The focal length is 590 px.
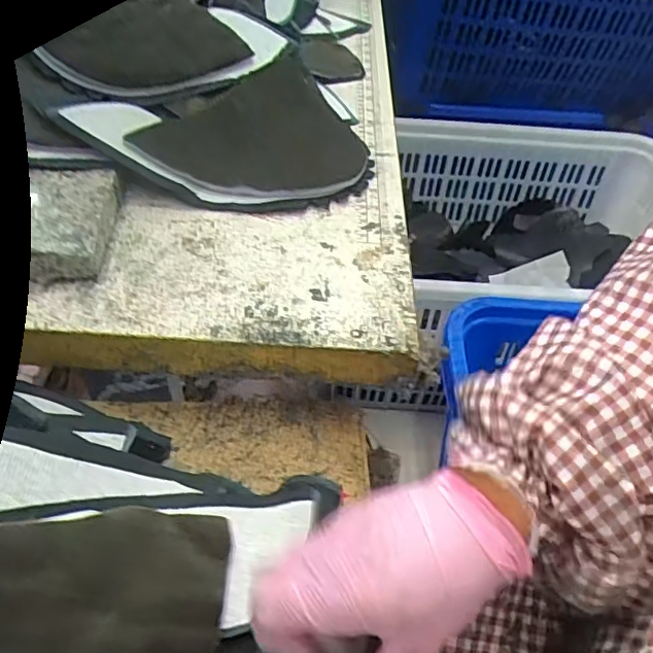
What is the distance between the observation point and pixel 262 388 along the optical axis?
0.41 m

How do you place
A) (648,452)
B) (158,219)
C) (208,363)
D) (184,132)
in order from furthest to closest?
(184,132) > (158,219) > (208,363) > (648,452)

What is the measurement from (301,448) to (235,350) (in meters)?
0.08

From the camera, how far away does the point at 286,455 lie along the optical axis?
0.38m

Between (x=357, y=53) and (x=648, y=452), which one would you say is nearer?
(x=648, y=452)

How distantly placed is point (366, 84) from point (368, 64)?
0.07 meters

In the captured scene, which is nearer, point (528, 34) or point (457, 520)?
point (457, 520)

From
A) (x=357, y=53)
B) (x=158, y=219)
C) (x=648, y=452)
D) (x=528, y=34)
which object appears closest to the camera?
(x=648, y=452)

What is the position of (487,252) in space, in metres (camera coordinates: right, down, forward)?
(0.353, -0.161, 1.283)

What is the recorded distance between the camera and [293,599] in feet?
0.85

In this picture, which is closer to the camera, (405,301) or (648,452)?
(648,452)

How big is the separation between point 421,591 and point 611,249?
113.9 cm

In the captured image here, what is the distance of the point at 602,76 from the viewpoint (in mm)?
1370

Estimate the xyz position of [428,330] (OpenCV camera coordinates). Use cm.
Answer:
(18.3, 0.6, 104.5)

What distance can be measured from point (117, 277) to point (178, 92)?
0.21m

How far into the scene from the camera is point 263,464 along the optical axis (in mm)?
376

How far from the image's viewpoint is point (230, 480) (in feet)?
1.19

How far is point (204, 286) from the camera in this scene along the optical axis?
1.314 feet

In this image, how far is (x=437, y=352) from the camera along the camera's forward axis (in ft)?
1.33

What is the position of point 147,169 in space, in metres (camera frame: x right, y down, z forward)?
(-0.141, -0.124, 0.463)

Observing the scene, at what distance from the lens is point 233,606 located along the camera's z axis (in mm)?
303

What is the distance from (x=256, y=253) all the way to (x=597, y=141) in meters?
1.17

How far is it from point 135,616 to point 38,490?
0.259 ft
